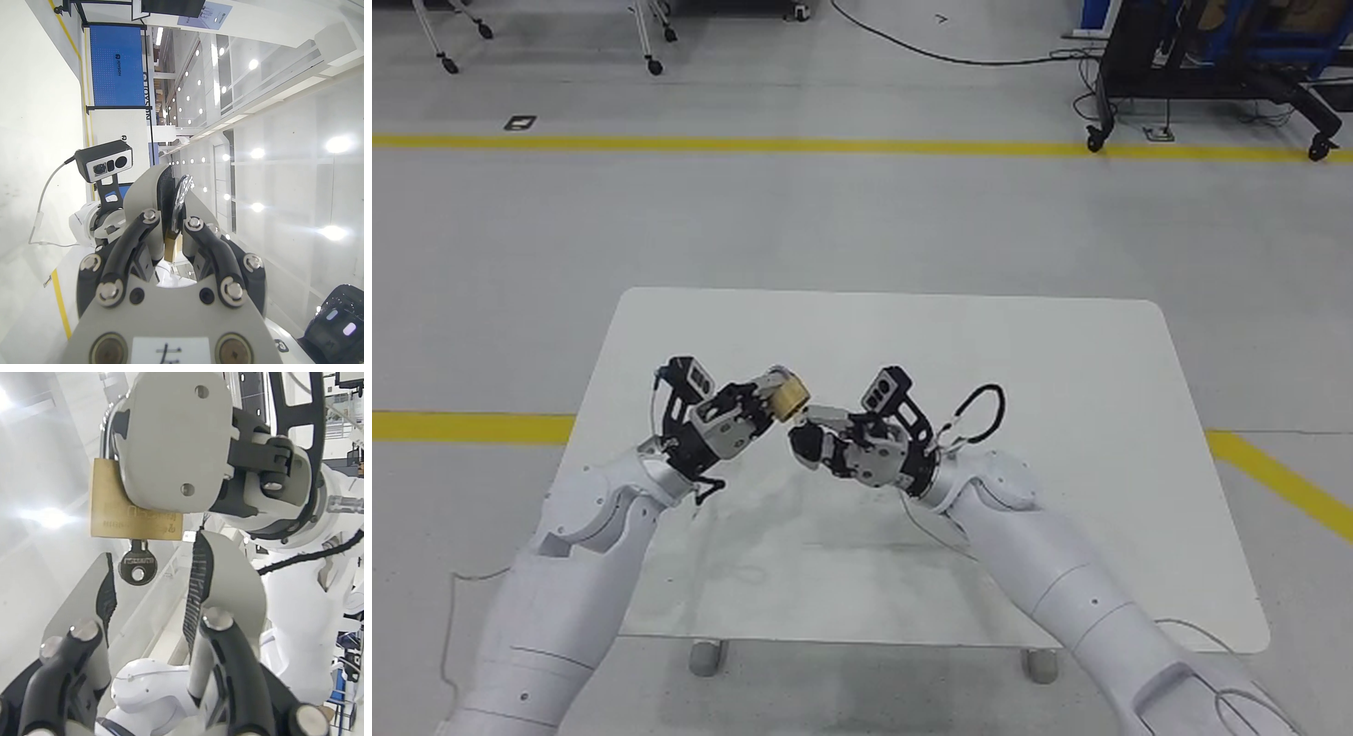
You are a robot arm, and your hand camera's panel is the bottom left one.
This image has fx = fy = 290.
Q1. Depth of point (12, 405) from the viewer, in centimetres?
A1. about 413.7 cm

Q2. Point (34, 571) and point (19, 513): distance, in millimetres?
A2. about 1038 mm

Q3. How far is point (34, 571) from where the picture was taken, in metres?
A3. about 4.760 m

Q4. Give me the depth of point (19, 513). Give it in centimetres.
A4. about 444.2 cm

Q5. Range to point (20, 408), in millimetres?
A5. about 4260 mm

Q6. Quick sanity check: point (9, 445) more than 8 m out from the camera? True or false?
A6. false

